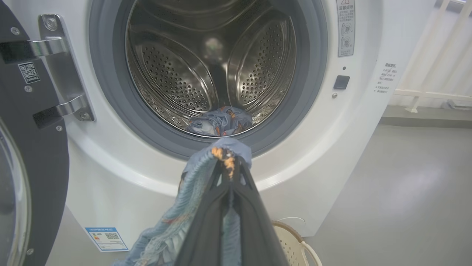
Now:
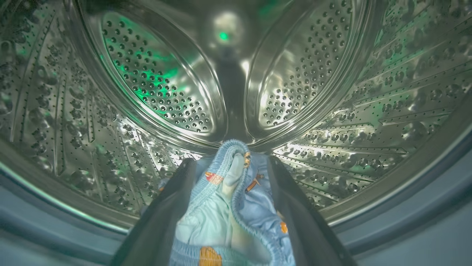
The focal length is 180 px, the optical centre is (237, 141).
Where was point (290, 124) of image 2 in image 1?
[258, 100]
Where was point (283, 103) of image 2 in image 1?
[251, 85]
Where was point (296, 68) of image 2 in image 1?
[255, 65]
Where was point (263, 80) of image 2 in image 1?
[236, 74]
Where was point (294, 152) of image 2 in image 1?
[260, 115]
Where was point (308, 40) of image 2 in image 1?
[260, 48]
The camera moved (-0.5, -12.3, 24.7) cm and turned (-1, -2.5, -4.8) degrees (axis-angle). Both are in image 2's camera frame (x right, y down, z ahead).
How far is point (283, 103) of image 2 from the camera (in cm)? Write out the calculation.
In image 1: (251, 85)
Lens distortion: small
With the camera's turn undone = (251, 85) rotated by (1, 2.5, 4.8) degrees = (264, 83)
Parallax in y = 83 − 103 = -20 px
Pixels from centre = 83 − 141 = -58 px
Depth = (focal length × move down − pixels from centre × move ahead) / parallax = (180 × (-12.3) − (-58) × 24.7) / (-20) = (-2214 − (-1432.6)) / (-20) = -781.4 / (-20) = 39.1 cm
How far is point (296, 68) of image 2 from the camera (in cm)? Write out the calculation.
In image 1: (255, 65)
Lens distortion: small
With the camera's turn undone = (255, 65) rotated by (1, 2.5, 4.8) degrees = (270, 63)
Parallax in x = 270 − 296 = -26 px
Pixels from centre = 270 − 237 = 33 px
Depth = (focal length × move right − pixels from centre × move ahead) / parallax = (180 × (-0.5) − 33 × 24.7) / (-26) = (-90 − 815.1) / (-26) = -905.1 / (-26) = 34.8 cm
